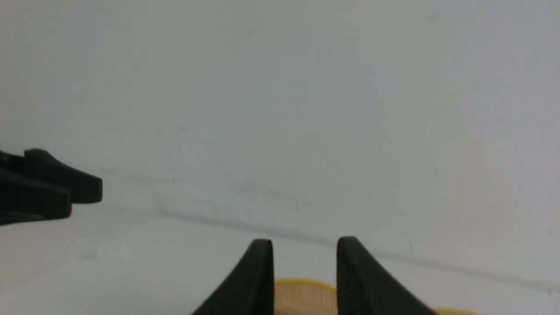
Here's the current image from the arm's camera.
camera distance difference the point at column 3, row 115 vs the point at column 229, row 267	20.8 in.
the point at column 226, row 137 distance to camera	38.4 in.
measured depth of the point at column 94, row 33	41.2 in.
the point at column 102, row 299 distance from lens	31.0 in.
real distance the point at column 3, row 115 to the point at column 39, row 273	31.0 in.
